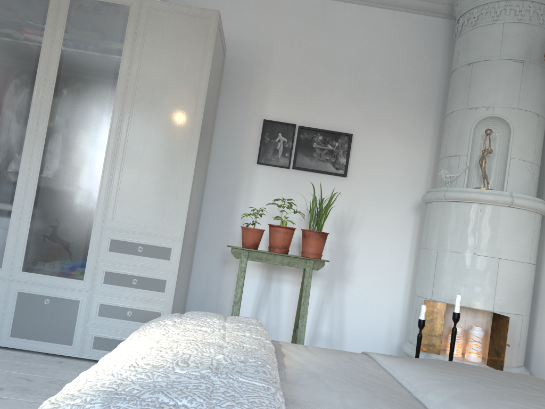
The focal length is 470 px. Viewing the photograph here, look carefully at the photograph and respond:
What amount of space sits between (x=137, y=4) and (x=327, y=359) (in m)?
2.45

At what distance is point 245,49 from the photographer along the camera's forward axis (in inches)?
142

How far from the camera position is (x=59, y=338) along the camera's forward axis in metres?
2.74

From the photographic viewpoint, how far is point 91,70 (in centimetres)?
565

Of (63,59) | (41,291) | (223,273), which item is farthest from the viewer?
(63,59)

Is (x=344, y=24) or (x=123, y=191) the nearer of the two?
(x=123, y=191)

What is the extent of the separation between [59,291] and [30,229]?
303 cm

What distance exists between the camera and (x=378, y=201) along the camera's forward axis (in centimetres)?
358

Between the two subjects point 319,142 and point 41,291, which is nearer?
point 41,291

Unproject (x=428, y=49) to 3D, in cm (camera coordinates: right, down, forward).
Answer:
(121, -127, 365)

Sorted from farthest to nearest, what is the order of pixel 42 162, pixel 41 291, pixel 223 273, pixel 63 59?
pixel 63 59, pixel 42 162, pixel 223 273, pixel 41 291

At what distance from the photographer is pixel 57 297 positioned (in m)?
2.75

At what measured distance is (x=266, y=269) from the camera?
139 inches

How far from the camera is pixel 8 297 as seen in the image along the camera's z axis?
2737mm

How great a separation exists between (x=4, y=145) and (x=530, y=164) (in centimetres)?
521

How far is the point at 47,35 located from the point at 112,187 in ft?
3.24

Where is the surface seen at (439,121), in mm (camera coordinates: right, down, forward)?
(1287, -707, 3628)

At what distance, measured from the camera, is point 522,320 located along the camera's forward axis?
2.84 m

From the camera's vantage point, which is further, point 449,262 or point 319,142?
point 319,142

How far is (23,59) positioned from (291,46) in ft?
12.6

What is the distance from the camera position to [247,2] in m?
3.63

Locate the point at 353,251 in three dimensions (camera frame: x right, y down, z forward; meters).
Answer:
(0.61, 0.29, 3.56)

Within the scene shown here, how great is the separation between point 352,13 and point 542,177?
1.83 m
